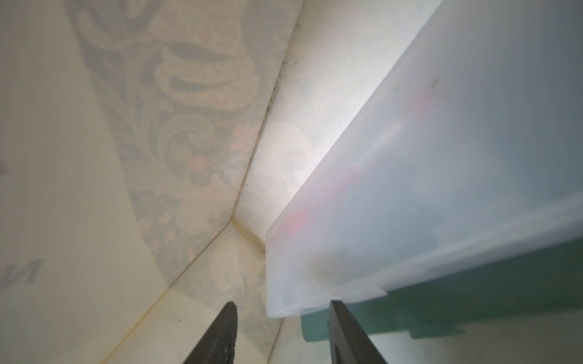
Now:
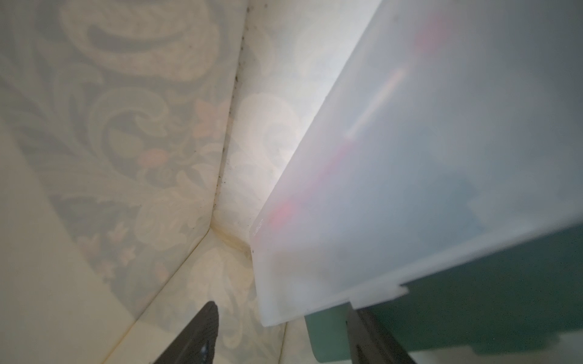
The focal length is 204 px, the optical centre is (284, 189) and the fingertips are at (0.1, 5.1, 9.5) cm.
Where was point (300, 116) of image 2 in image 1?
[313, 146]
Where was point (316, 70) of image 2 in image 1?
[328, 114]
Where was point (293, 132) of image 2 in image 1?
[305, 157]
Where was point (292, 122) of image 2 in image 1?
[305, 149]
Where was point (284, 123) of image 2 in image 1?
[300, 148]
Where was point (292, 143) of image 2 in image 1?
[303, 165]
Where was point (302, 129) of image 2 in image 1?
[315, 156]
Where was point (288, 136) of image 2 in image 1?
[301, 159]
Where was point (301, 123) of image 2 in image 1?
[312, 151]
